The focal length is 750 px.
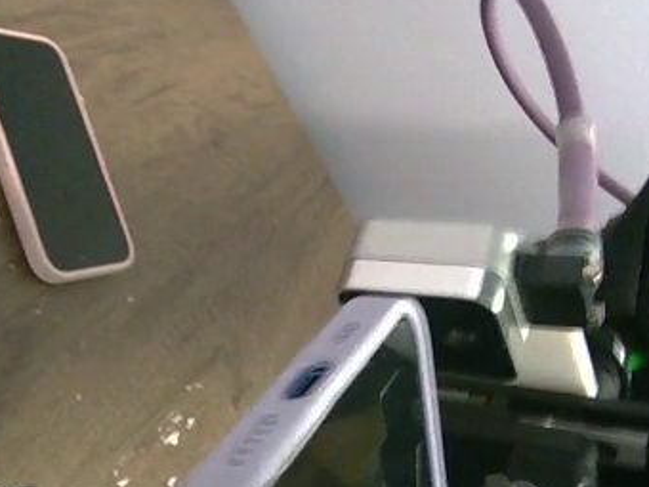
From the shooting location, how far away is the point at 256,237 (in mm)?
595

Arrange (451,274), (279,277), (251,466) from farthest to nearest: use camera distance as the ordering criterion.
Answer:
(279,277), (451,274), (251,466)

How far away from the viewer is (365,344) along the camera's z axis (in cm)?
13.6

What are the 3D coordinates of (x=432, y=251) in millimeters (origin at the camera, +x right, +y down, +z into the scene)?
(26, 2, 188)

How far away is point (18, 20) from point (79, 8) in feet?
0.211

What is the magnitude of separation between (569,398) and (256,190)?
0.428 metres

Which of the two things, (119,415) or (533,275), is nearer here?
(533,275)

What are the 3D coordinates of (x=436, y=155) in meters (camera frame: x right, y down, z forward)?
(0.111, -0.089, 0.772)

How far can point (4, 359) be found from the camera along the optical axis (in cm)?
35.3

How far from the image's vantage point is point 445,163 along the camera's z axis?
77.3cm

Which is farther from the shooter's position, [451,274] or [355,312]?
[451,274]

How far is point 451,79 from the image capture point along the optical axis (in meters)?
0.740

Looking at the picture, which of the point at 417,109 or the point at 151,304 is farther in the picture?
the point at 417,109

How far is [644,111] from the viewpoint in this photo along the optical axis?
70.4cm

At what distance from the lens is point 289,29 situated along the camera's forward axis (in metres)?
0.764

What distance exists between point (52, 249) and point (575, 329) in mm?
285

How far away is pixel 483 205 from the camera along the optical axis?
775mm

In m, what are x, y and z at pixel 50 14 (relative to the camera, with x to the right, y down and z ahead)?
(-0.180, -0.151, 0.479)

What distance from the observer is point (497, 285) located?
0.182 m

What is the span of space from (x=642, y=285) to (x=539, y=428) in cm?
7.8

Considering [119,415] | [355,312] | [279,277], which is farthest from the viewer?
[279,277]

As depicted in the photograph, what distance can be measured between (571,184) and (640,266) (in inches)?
3.01

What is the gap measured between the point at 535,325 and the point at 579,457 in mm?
37
